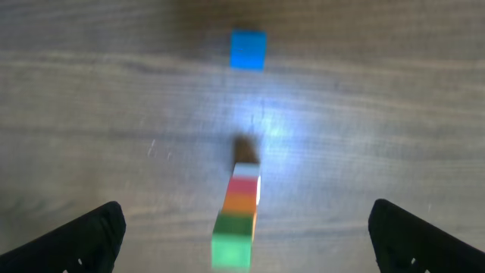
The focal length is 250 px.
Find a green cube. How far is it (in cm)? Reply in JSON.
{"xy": [233, 227], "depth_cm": 16.8}
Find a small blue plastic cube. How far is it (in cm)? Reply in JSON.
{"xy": [248, 41], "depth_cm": 18.7}
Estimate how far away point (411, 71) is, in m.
0.212
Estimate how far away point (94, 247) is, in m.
0.076
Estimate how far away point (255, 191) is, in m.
0.204
